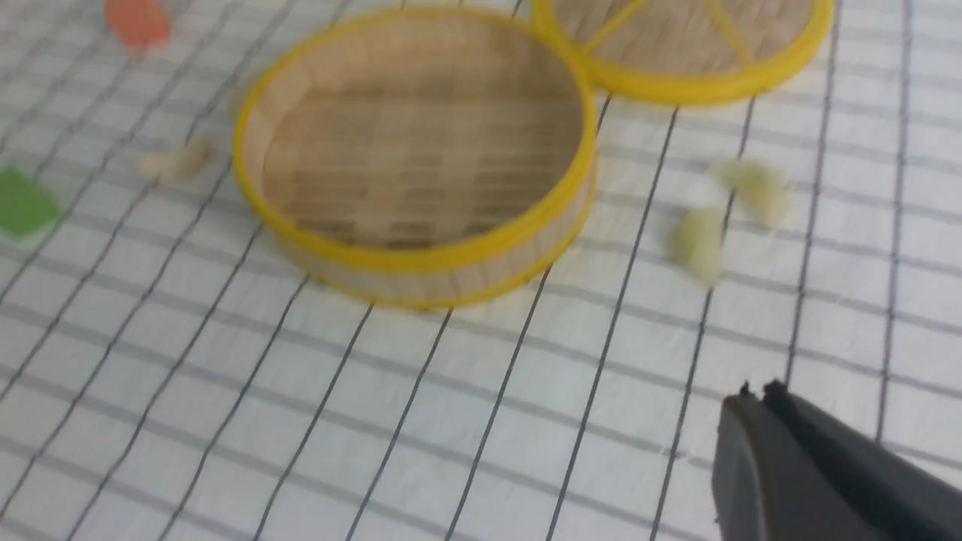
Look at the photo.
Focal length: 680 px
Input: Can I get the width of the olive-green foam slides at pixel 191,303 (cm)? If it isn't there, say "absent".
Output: absent
Input: How wide should I open the fingers to get around the green-tinted dumpling at pixel 700,237 (cm)? If it isn't there, say "absent".
Output: About 3.4 cm, judging by the image.
